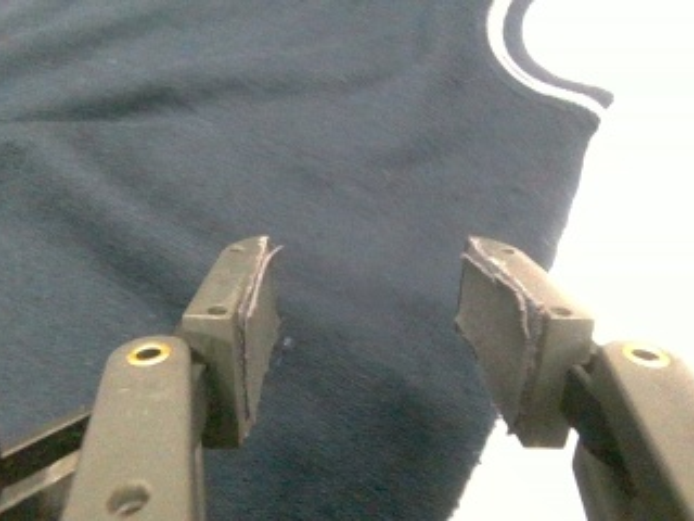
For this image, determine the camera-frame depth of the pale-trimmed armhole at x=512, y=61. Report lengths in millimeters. 260 millimeters.
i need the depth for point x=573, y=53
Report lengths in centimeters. 27.1 centimeters.
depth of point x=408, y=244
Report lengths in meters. 0.173 meters.
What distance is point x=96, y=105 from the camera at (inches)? 8.3 inches.
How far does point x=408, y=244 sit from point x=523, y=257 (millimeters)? 78 millimeters.
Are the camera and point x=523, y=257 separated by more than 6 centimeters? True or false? True.
